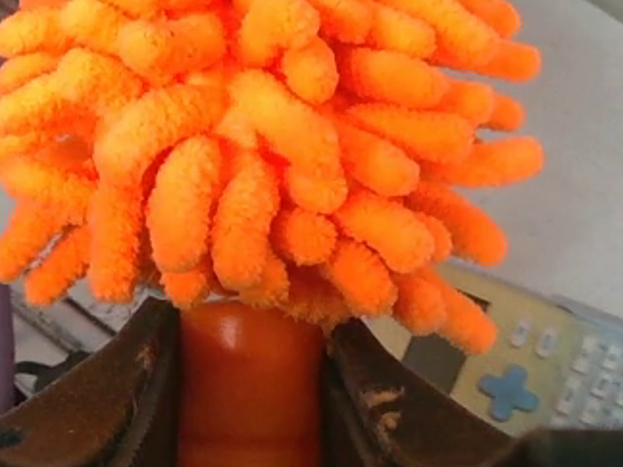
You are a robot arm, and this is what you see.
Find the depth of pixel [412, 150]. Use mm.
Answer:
111
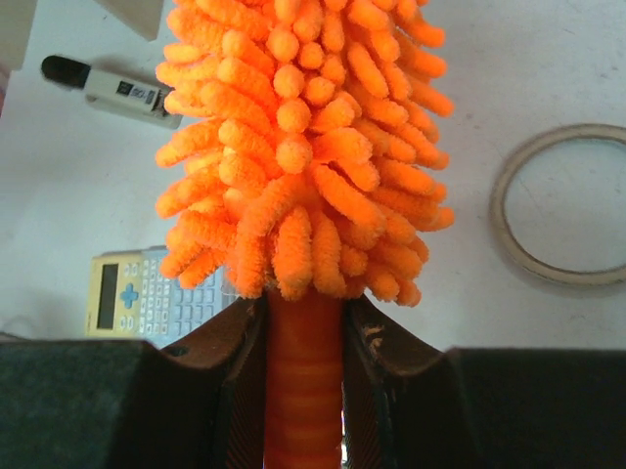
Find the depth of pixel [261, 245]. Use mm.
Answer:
100
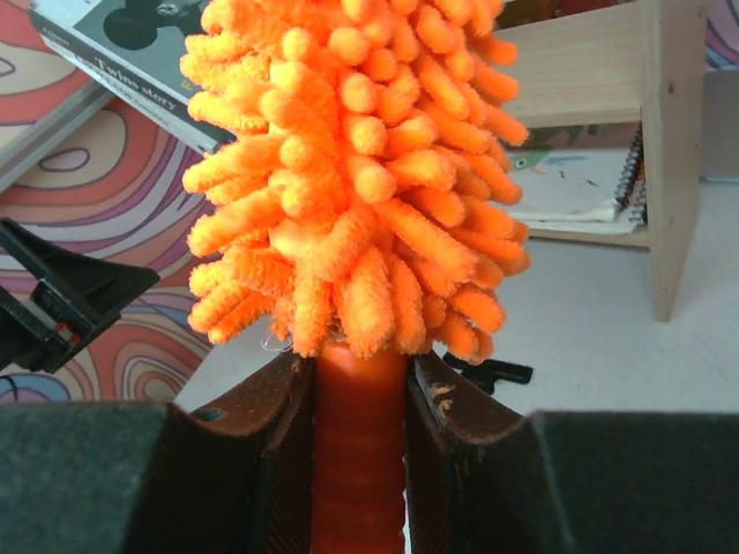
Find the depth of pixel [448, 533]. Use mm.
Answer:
67
